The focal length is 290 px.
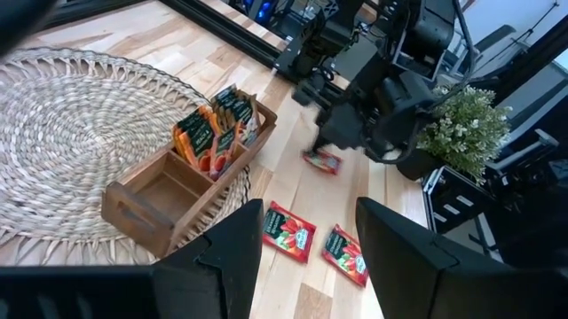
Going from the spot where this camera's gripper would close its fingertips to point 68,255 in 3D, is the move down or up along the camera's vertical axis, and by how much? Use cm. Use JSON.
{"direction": "down", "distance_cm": 6.6}

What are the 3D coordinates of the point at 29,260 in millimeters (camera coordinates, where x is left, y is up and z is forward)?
(220, -84, 245)

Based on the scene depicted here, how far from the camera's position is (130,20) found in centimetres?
53.3

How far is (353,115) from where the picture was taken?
41.4 centimetres

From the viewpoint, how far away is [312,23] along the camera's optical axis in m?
0.61

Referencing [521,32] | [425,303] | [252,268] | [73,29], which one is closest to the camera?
[425,303]

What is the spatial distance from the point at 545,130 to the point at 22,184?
2617mm

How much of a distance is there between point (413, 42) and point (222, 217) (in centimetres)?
32.1

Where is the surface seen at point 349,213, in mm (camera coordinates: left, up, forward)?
(-105, -85, 474)

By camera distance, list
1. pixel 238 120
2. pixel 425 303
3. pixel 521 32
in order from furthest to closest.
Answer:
pixel 521 32 → pixel 238 120 → pixel 425 303

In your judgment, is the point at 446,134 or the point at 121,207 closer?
the point at 121,207

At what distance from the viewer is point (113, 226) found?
292 mm

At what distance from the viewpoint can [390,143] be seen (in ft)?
1.26

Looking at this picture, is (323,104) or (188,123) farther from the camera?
(323,104)

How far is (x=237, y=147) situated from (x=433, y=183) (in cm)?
47.4

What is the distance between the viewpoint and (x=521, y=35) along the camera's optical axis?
352.0cm

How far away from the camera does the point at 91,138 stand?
13.39 inches

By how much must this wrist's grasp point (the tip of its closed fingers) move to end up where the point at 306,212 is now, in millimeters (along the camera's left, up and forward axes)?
(-22, -56, 324)

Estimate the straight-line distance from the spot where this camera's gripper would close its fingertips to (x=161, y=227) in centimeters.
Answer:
19.6

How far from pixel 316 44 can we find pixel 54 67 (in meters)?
0.45

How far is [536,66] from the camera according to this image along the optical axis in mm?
537

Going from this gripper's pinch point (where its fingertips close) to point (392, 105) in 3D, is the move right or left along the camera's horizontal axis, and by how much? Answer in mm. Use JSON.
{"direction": "right", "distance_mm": 118}

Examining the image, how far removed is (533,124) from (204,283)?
2.56 metres

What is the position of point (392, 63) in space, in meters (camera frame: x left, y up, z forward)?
(-0.133, 0.123, 0.355)

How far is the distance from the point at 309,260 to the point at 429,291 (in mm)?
335

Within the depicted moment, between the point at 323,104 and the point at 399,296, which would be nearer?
the point at 399,296

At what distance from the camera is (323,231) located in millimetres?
424
